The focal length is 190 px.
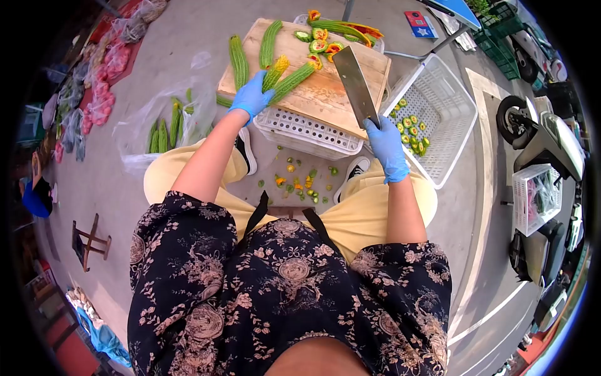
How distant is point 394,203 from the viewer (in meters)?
0.347

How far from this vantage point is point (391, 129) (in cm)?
31.9

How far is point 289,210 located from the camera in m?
0.887

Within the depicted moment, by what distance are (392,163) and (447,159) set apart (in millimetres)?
558

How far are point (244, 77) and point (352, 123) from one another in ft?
1.151

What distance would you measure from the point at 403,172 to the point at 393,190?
46 millimetres

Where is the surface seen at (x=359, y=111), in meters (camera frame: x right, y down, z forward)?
(0.119, -0.196, 0.378)

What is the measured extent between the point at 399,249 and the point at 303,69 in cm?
52.6

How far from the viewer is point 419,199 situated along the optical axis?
411 mm

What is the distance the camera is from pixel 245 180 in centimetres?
90.3

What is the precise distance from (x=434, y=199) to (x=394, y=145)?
20.6cm

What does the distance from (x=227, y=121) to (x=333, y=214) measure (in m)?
0.349

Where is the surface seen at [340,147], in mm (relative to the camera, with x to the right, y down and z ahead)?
(108, -164, 572)

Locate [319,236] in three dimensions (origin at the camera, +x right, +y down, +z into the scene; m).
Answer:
(0.032, 0.077, 0.422)

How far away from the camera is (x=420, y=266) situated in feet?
0.986

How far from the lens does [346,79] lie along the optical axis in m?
0.344

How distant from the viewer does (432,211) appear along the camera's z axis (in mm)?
407

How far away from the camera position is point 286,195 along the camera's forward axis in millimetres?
912
